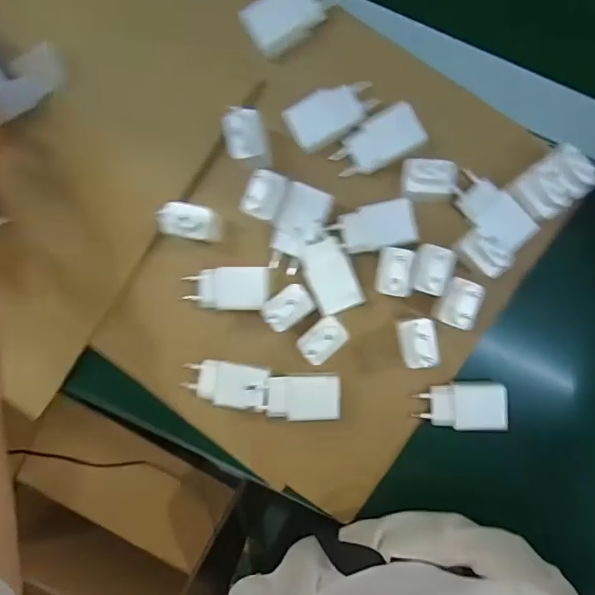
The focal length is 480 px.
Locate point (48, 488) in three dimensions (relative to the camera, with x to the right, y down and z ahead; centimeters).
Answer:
(-49.0, 37.9, 98.9)

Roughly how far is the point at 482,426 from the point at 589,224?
23.0 cm

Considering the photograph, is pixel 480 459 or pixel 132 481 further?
pixel 132 481

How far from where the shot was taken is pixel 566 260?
480mm

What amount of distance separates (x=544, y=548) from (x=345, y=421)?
253 millimetres

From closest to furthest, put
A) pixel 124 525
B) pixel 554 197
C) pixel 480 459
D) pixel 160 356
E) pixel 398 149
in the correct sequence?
pixel 554 197 → pixel 398 149 → pixel 160 356 → pixel 480 459 → pixel 124 525

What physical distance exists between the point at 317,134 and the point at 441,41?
0.508 ft

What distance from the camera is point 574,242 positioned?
1.545ft

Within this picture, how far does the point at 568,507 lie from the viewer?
0.471 meters

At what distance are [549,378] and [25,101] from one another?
57.8 centimetres

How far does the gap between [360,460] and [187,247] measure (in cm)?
25.6

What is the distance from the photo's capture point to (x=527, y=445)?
0.507m

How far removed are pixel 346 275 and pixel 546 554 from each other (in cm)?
35.6

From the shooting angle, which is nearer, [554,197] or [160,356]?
[554,197]

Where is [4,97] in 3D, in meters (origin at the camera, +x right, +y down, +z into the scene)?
(-0.252, -0.174, 0.435)

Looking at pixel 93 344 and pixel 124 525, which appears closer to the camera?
pixel 93 344

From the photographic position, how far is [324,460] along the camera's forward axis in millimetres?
451

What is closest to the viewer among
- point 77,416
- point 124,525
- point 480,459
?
point 480,459

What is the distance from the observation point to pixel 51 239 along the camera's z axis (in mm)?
465

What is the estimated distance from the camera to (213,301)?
1.449ft

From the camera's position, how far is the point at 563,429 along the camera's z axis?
0.486m

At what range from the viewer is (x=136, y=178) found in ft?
1.501

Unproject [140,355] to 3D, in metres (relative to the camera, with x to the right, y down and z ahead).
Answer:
(-0.148, 0.055, 0.469)
